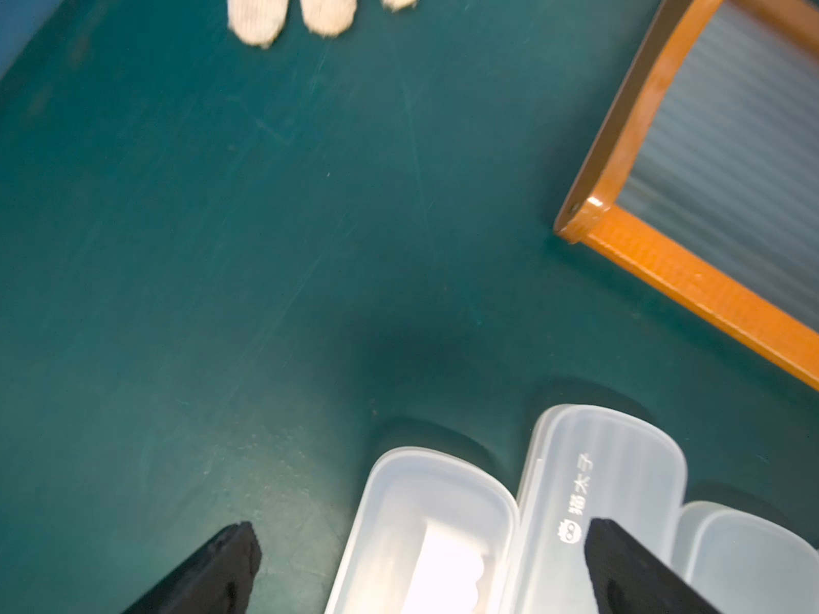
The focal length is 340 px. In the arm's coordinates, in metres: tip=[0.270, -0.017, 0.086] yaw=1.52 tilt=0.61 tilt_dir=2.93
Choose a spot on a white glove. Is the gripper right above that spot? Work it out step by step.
White glove: pixel (255, 18)
Where the gripper would land: (406, 468)
Error right in the picture ≈ -0.080 m
Error up in the picture ≈ 0.215 m
Picture right, in the arm's axes = (cos(yaw), sin(yaw)) = (cos(1.52), sin(1.52)) = (0.051, 0.999)
Picture up, in the arm's axes = (-sin(yaw), cos(yaw)) = (-0.999, 0.051)
Move = error right · picture right + error up · picture up = -0.080 · (0.051, 0.999) + 0.215 · (-0.999, 0.051) = (-0.219, -0.069) m
New position = tip + move = (0.270, -0.017) + (-0.219, -0.069) = (0.051, -0.086) m
Distance to move = √((-0.219)² + (-0.069)²) = 0.230 m
Lined up (within 0.02 m)? 0.230 ≥ 0.02, so no
